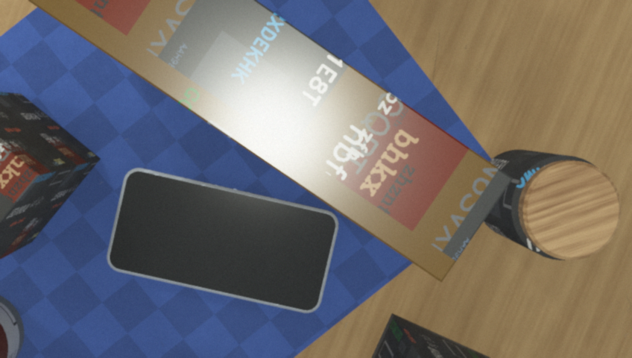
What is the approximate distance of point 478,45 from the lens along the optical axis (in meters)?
0.742

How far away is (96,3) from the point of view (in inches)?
17.47

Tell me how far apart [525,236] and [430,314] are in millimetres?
145

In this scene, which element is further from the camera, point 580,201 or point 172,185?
point 172,185

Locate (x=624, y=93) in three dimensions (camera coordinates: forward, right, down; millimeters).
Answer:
(749, 215, -59)

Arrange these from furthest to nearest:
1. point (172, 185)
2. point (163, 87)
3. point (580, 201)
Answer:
point (172, 185)
point (580, 201)
point (163, 87)

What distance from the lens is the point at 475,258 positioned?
0.750 m

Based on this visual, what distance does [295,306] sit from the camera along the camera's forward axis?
736 mm

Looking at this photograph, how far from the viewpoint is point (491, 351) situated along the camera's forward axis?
2.476ft

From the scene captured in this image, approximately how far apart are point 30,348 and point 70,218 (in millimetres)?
94

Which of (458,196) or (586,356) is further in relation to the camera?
(586,356)

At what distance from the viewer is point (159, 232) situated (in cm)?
72.9

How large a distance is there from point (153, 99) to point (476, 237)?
0.242 metres

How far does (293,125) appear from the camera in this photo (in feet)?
1.478

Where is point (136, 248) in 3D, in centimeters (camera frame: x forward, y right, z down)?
(72.9, -12.2, 4.7)

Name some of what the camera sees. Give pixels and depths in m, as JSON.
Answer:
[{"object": "phone", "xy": [222, 240], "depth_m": 0.731}, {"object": "box", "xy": [302, 116], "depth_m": 0.450}, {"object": "jar", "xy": [555, 204], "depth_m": 0.609}]

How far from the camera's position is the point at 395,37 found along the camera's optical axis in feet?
2.418

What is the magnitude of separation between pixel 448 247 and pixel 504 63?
31.6cm
